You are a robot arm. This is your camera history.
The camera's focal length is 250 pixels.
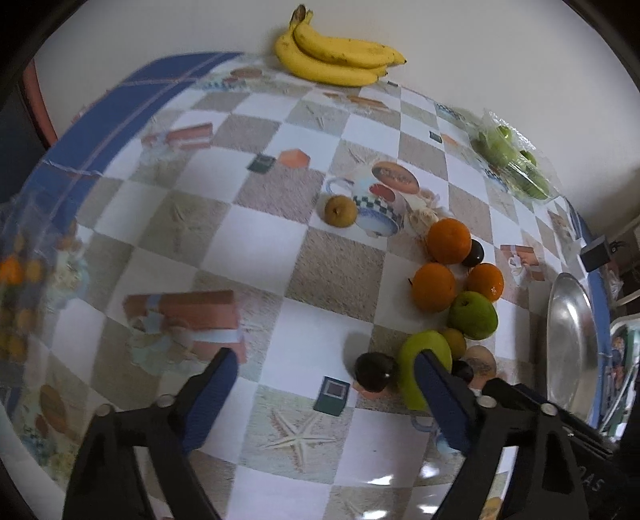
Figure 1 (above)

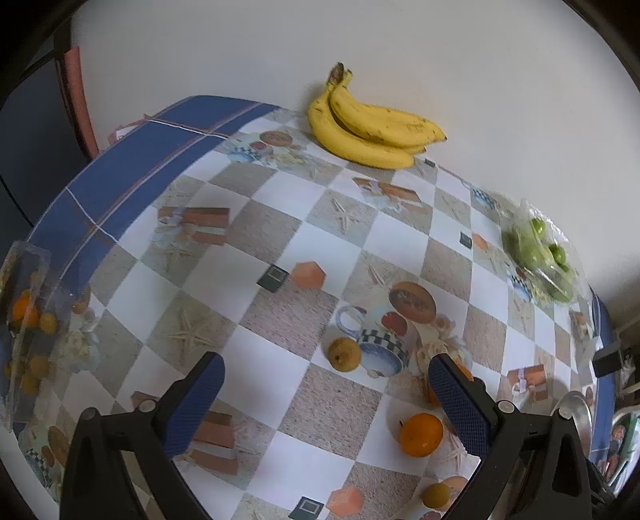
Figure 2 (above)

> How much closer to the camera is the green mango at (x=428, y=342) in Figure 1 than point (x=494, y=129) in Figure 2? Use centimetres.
12.5 centimetres
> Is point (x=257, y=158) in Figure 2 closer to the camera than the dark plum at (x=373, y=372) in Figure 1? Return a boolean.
False
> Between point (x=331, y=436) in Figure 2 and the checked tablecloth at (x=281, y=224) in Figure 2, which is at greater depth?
The checked tablecloth at (x=281, y=224) in Figure 2
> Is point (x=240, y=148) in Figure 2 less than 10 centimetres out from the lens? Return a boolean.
False
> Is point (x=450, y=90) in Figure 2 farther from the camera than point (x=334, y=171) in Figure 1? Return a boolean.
True
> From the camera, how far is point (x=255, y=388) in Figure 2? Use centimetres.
17.1 centimetres
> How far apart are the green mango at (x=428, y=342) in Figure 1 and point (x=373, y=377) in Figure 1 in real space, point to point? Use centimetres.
4.2 centimetres
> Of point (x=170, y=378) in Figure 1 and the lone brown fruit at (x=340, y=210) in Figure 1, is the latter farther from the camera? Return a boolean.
True
